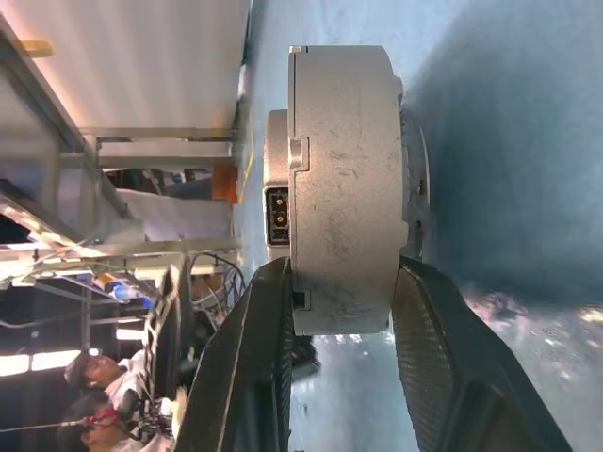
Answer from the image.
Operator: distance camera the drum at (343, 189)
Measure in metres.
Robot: 0.085 metres from the camera.
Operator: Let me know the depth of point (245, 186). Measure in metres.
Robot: It's about 0.852 metres away.
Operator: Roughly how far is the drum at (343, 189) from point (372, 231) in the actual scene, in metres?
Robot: Just about 0.012 metres.
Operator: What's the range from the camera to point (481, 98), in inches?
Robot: 4.5 inches.
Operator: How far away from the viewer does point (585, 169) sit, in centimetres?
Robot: It's about 8.4 centimetres away.
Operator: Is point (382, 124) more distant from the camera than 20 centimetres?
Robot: No.
